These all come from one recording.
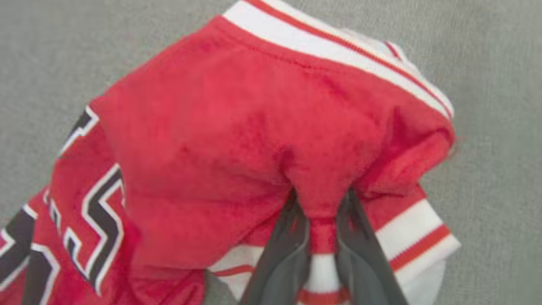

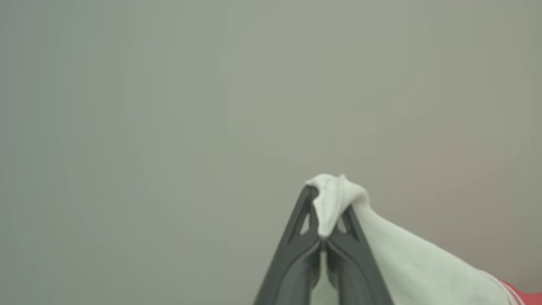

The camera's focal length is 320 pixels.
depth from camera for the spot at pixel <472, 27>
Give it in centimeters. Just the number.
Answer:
32.8
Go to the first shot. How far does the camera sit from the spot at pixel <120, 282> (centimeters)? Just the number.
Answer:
13.4
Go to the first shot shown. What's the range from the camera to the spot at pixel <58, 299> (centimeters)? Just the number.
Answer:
14.0
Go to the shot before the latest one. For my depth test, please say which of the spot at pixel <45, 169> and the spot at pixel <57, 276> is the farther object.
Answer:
spot at pixel <45, 169>
